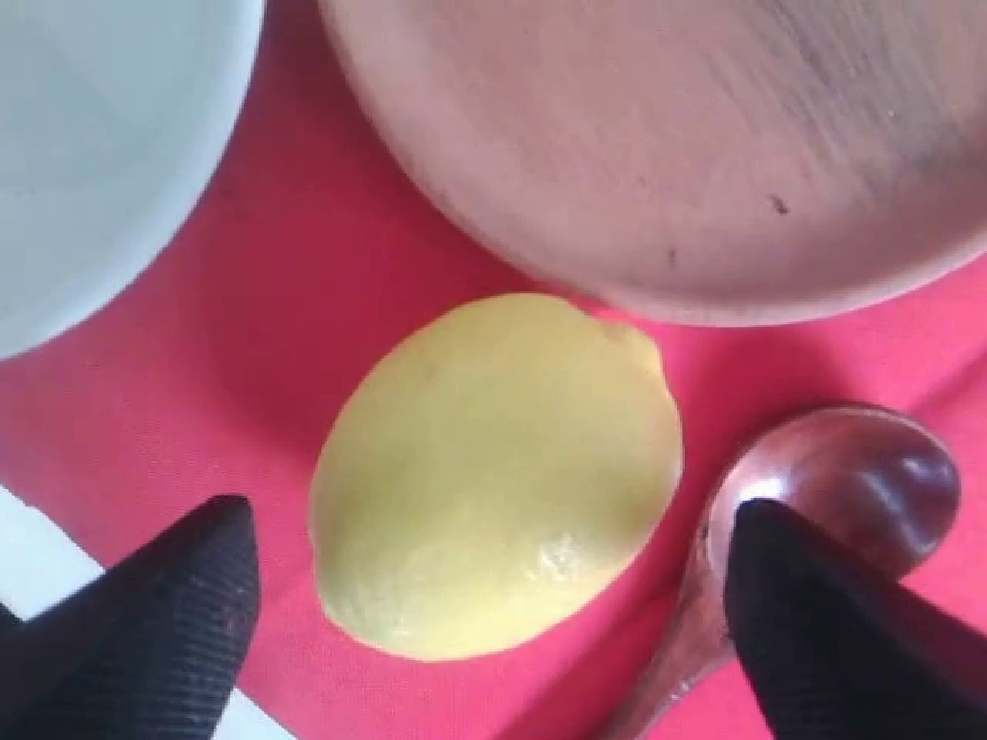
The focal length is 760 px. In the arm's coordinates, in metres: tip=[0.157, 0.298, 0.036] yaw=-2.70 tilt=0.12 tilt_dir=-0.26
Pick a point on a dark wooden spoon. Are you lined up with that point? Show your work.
Dark wooden spoon: at (832, 494)
Spot straight below the gripper: (500, 552)
Error right in the picture ≈ 0.061 m
Error up in the picture ≈ -0.001 m
Picture right, in the arm's axes = (cos(yaw), sin(yaw)) = (cos(-2.70), sin(-2.70)) = (-0.904, -0.427)
Picture up, in the arm's axes = (-sin(yaw), cos(yaw)) = (0.427, -0.904)
Move = error right * picture right + error up * picture up = 0.061 * (-0.904, -0.427) + (-0.001) * (0.427, -0.904) = (-0.056, -0.025) m
New position = tip + move = (0.157, 0.298) + (-0.056, -0.025) = (0.101, 0.273) m
Distance to move = sqrt((-0.056)^2 + (-0.025)^2) = 0.061 m
Lined up (within 0.02 m)? 0.061 >= 0.02, so no
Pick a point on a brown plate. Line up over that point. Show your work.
Brown plate: at (663, 141)
Spot straight below the gripper: (500, 552)
Error right in the picture ≈ 0.025 m
Error up in the picture ≈ 0.063 m
Picture right, in the arm's axes = (cos(yaw), sin(yaw)) = (cos(-2.70), sin(-2.70)) = (-0.904, -0.427)
Picture up, in the arm's axes = (-sin(yaw), cos(yaw)) = (0.427, -0.904)
Move = error right * picture right + error up * picture up = 0.025 * (-0.904, -0.427) + 0.063 * (0.427, -0.904) = (0.004, -0.068) m
New position = tip + move = (0.157, 0.298) + (0.004, -0.068) = (0.161, 0.230) m
Distance to move = sqrt(0.004^2 + (-0.068)^2) = 0.068 m
Lined up before moving (within 0.02 m)? 0.068 >= 0.02, so no
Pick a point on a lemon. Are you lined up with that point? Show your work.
Lemon: at (495, 470)
Spot straight below the gripper: (500, 552)
Error right in the picture ≈ -0.002 m
Error up in the picture ≈ 0.015 m
Picture right, in the arm's axes = (cos(yaw), sin(yaw)) = (cos(-2.70), sin(-2.70)) = (-0.904, -0.427)
Picture up, in the arm's axes = (-sin(yaw), cos(yaw)) = (0.427, -0.904)
Move = error right * picture right + error up * picture up = -0.002 * (-0.904, -0.427) + 0.015 * (0.427, -0.904) = (0.008, -0.013) m
New position = tip + move = (0.157, 0.298) + (0.008, -0.013) = (0.165, 0.285) m
Distance to move = sqrt(0.008^2 + (-0.013)^2) = 0.015 m
Lined up (within 0.02 m)? 0.015 < 0.02, so yes
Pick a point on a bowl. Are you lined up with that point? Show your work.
Bowl: at (91, 153)
Spot straight below the gripper: (500, 552)
Error right in the picture ≈ -0.084 m
Error up in the picture ≈ 0.058 m
Picture right, in the arm's axes = (cos(yaw), sin(yaw)) = (cos(-2.70), sin(-2.70)) = (-0.904, -0.427)
Picture up, in the arm's axes = (-sin(yaw), cos(yaw)) = (0.427, -0.904)
Move = error right * picture right + error up * picture up = -0.084 * (-0.904, -0.427) + 0.058 * (0.427, -0.904) = (0.101, -0.017) m
New position = tip + move = (0.157, 0.298) + (0.101, -0.017) = (0.258, 0.281) m
Distance to move = sqrt(0.101^2 + (-0.017)^2) = 0.102 m
Lined up (within 0.02 m)? 0.102 >= 0.02, so no
